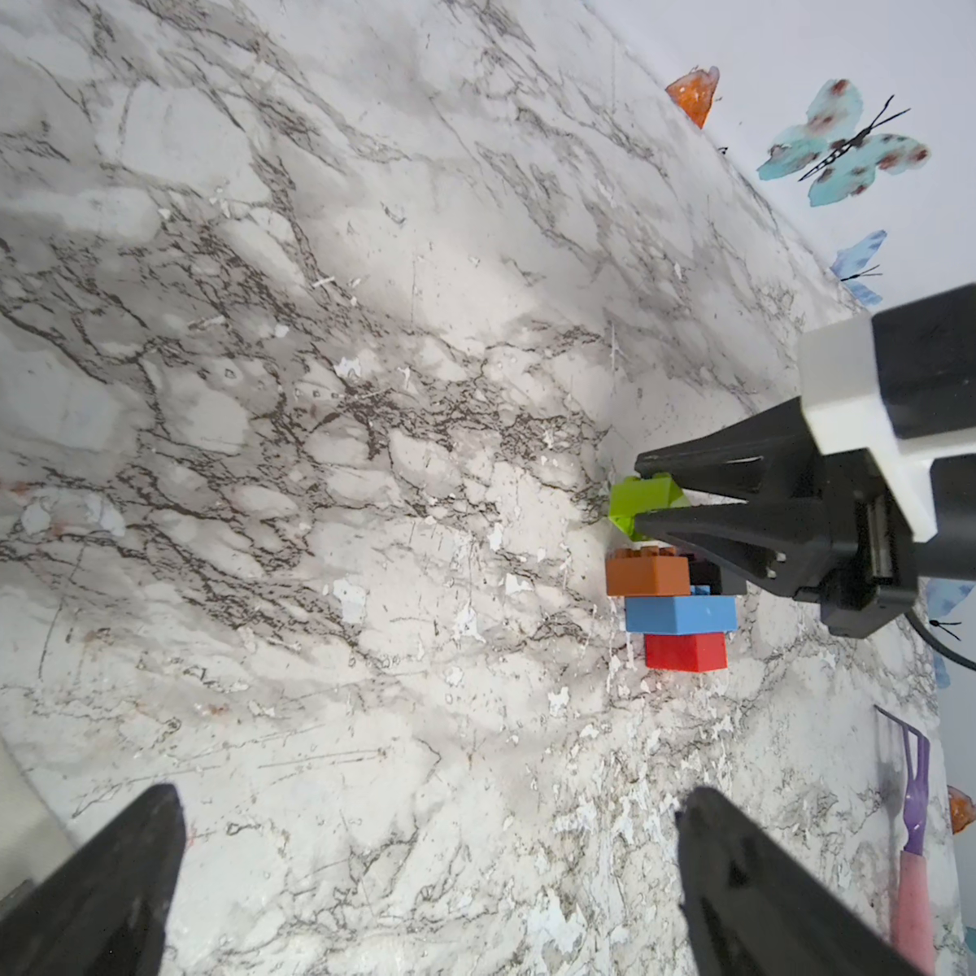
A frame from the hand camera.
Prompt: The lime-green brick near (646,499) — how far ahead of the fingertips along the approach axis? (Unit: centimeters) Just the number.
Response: 17.1

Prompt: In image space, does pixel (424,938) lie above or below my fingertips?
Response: below

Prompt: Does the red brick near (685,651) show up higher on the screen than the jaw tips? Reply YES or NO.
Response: YES

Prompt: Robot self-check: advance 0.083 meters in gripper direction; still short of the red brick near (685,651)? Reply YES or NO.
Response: YES

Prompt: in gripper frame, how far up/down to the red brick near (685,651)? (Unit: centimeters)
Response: down by 11.8

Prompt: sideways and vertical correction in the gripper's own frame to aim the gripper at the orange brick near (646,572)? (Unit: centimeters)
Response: right by 11.5, then down by 7.5

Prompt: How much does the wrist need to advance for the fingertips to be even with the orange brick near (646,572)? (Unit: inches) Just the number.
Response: 7.0

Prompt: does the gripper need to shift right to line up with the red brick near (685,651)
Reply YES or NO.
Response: YES

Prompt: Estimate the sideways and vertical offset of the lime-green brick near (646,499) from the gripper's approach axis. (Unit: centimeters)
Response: right by 10.4, then down by 3.1

